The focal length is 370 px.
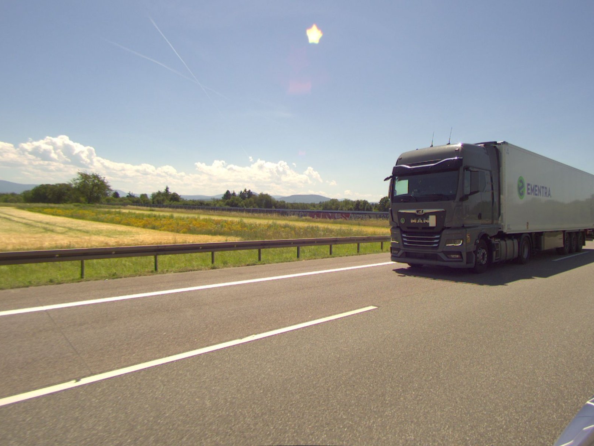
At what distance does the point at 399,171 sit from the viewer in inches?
466

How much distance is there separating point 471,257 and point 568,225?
370 inches

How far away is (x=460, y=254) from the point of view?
10.3m

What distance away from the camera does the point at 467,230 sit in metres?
10.1

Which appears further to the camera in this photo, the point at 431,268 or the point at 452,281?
the point at 431,268

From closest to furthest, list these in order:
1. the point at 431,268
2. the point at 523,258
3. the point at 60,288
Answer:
the point at 60,288 < the point at 431,268 < the point at 523,258

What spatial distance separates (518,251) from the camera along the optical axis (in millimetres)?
12403

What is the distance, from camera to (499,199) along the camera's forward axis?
443 inches

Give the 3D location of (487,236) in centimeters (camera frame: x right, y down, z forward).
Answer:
(574, 41, 1101)

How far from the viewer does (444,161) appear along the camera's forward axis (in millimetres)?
10512

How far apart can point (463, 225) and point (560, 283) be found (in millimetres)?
2580

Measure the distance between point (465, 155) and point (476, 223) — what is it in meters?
1.88

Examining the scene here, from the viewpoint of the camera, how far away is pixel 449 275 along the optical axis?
32.6 ft

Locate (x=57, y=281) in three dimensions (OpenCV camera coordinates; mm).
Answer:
(-5851, 1380, 9133)

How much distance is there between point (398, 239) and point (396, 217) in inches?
27.1

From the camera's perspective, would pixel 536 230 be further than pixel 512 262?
Yes

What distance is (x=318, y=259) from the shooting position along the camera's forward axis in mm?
13974

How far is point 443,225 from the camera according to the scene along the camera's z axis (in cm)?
1045

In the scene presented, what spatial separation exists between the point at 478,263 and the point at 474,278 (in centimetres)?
132

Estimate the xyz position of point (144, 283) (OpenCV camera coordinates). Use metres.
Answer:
(-3.73, 1.42, 9.08)

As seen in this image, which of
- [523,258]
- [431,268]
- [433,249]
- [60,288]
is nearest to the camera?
[60,288]

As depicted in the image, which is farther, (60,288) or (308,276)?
(308,276)

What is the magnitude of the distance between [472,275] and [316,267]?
4.50 m
